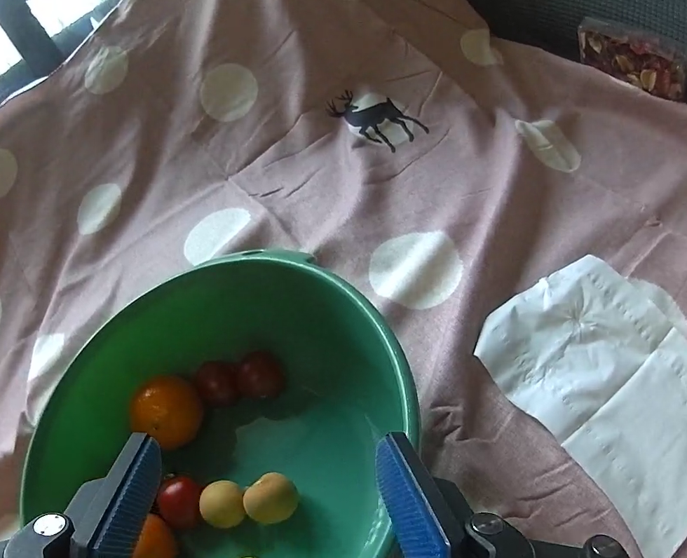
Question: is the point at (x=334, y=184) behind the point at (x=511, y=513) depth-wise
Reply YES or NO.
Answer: YES

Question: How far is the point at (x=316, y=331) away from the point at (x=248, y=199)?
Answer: 0.205 m

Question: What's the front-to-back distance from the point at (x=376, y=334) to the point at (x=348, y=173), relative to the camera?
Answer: 0.207 m

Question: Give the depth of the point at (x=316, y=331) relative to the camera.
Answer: 0.220 m

